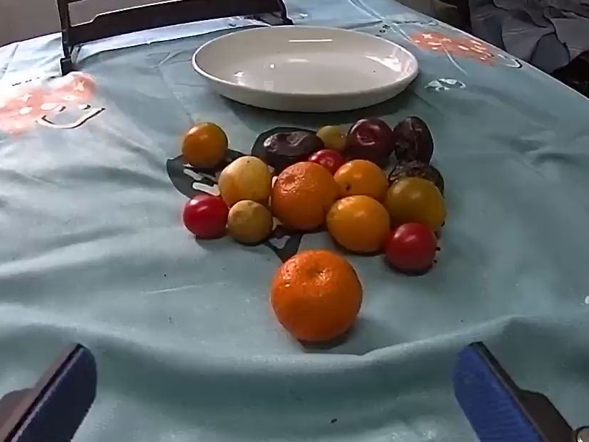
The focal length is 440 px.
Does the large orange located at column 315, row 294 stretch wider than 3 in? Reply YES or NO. NO
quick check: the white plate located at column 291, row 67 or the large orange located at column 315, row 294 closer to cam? large orange
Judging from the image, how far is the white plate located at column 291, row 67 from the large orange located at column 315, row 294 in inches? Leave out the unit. 15.2
